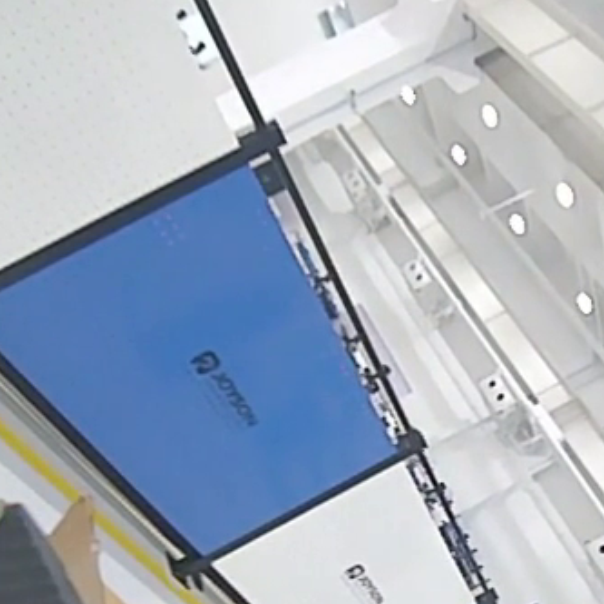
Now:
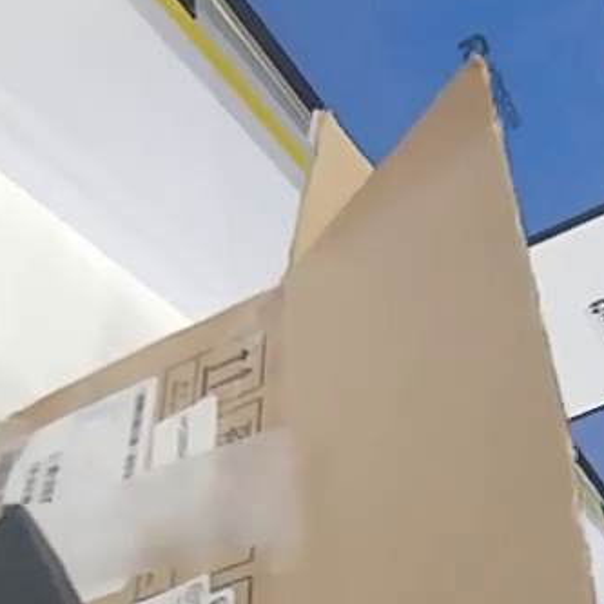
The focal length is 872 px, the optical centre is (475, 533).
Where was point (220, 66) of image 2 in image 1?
out of view
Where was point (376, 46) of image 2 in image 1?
[123, 361]
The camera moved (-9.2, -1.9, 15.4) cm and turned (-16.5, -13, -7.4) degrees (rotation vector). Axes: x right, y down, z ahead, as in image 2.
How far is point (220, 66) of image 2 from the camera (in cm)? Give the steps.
Same point in image 1: out of view, so can't triangulate
Estimated depth ≈ 240.9 cm
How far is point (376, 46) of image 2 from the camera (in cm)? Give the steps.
Same point in image 1: (123, 361)
Lens distortion: too large to triangulate
Estimated depth ≈ 261.4 cm
